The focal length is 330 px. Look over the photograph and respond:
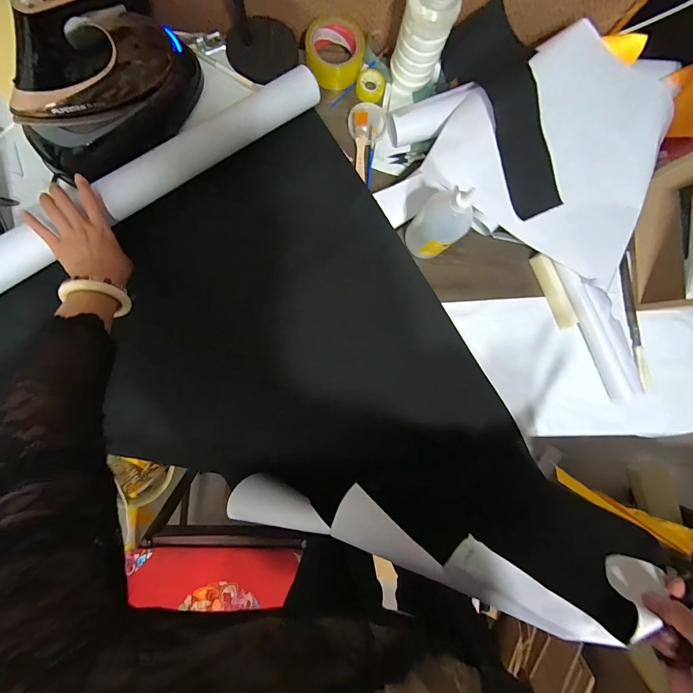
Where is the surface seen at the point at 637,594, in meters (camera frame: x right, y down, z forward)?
(0.293, 0.248, 0.347)

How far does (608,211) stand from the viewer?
57.1cm

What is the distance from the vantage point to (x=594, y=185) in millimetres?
563

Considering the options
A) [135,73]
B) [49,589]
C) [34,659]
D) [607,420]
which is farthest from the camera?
[607,420]

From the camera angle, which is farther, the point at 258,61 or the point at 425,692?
the point at 258,61

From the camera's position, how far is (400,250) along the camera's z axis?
59.8 centimetres

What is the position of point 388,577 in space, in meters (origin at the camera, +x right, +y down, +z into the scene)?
(0.107, 0.575, 0.858)

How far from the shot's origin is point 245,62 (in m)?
0.584

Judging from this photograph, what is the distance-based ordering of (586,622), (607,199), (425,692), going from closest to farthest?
(425,692) < (586,622) < (607,199)

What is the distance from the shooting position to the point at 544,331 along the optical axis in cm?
63.8

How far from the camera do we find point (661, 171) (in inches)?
23.16

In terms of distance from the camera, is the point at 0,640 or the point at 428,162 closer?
the point at 0,640

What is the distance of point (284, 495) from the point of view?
732mm

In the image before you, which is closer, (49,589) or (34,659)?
(34,659)

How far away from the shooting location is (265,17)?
56.0 cm

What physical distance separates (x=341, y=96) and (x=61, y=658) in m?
0.758

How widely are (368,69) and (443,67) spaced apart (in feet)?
0.451

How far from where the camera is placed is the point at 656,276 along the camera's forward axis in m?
0.690

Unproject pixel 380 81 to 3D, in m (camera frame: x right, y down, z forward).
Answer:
(0.064, -0.493, 0.601)

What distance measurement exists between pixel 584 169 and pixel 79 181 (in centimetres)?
80.2

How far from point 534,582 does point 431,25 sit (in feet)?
2.390

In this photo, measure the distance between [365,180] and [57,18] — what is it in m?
0.454

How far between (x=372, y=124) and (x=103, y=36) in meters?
0.415
